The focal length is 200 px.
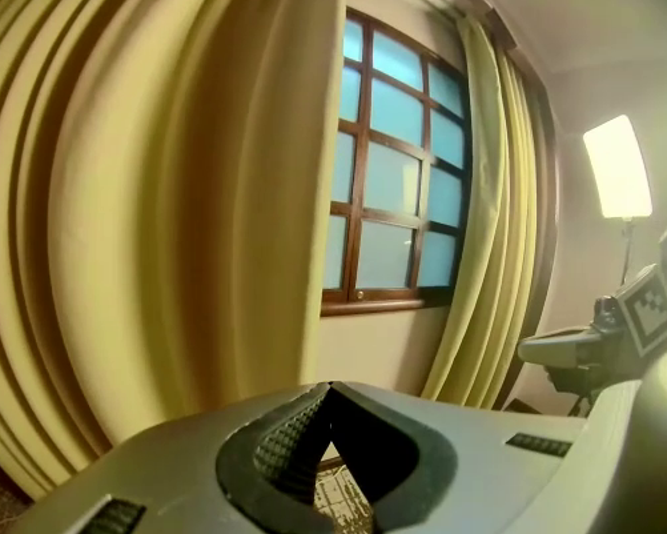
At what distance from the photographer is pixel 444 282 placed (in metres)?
0.828

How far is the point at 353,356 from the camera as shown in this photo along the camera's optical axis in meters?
0.690

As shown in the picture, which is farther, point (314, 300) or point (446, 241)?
point (446, 241)

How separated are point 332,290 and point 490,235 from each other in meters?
0.617

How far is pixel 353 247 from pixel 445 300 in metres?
0.532

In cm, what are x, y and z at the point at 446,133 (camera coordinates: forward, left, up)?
(72.9, -48.6, 58.5)

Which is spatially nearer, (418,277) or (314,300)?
(314,300)

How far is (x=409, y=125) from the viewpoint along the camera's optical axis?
0.650 m

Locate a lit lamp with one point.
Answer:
(618,169)

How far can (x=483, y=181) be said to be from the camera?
631mm

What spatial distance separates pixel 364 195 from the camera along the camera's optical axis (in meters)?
0.620

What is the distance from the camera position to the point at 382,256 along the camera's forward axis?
68.4 centimetres

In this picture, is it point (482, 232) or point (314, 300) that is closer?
point (314, 300)

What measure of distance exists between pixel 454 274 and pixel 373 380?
0.596m

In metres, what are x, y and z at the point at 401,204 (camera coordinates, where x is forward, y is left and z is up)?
(0.684, -0.240, 0.224)

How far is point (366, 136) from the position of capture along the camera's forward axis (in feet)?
1.940

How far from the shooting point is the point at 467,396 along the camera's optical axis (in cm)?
79.5

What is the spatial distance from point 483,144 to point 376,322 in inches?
31.99
